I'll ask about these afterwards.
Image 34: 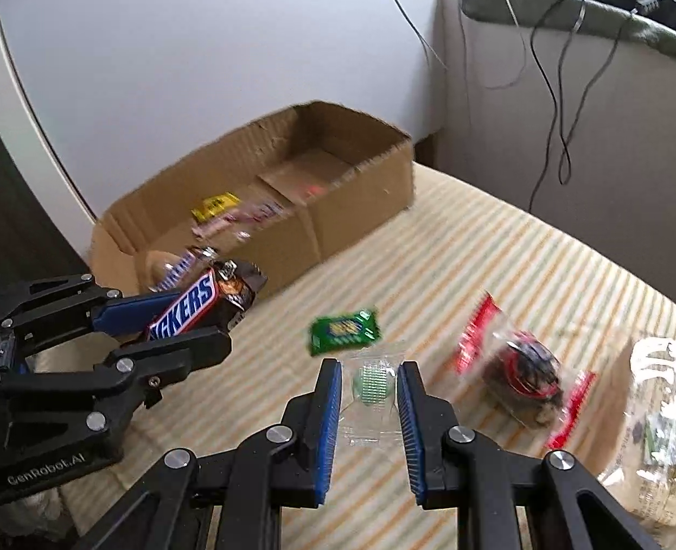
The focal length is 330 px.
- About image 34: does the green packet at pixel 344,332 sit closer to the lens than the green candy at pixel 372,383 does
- no
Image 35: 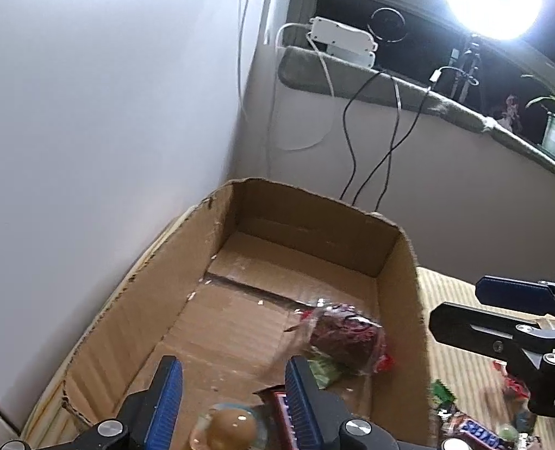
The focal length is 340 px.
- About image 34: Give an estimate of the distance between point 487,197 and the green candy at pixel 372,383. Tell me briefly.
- 21.9 centimetres or so.
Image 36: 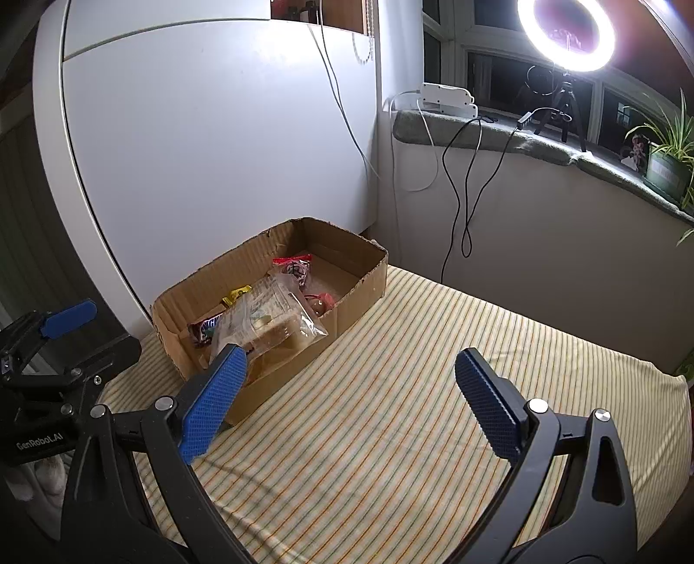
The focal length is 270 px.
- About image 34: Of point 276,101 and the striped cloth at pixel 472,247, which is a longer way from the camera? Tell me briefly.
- Looks like point 276,101.
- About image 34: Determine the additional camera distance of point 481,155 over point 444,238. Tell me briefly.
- Depth difference is 34.4 centimetres.
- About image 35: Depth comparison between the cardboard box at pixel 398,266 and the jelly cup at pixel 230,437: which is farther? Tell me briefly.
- The cardboard box, it's more distant.
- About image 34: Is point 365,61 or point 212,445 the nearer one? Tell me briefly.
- I'd say point 212,445.
